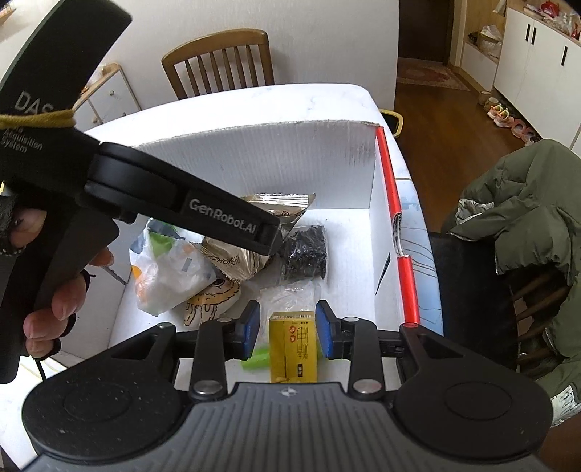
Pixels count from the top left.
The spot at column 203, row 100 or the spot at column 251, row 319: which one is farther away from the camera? The spot at column 203, row 100.
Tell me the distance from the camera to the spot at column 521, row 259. 15.6 inches.
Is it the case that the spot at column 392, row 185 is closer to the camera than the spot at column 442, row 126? Yep.
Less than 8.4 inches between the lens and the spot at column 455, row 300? Nope.
